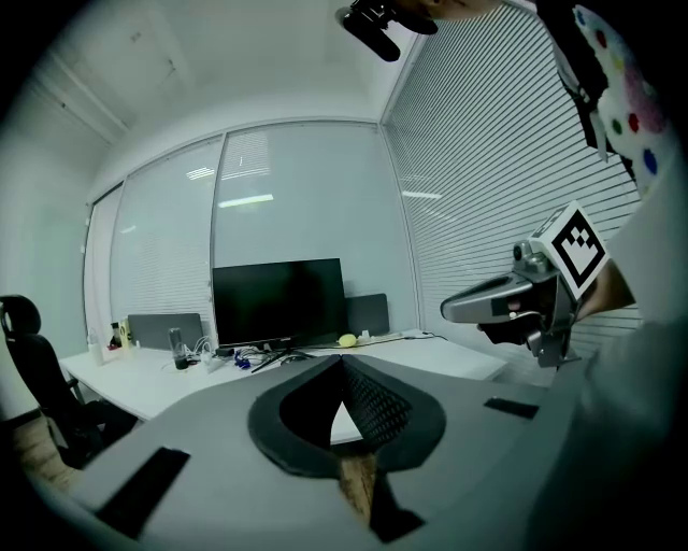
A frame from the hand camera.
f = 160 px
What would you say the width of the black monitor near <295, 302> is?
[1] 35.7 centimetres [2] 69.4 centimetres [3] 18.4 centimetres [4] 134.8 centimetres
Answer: 1
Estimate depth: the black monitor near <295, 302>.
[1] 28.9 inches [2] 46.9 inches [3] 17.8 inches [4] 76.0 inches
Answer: 1
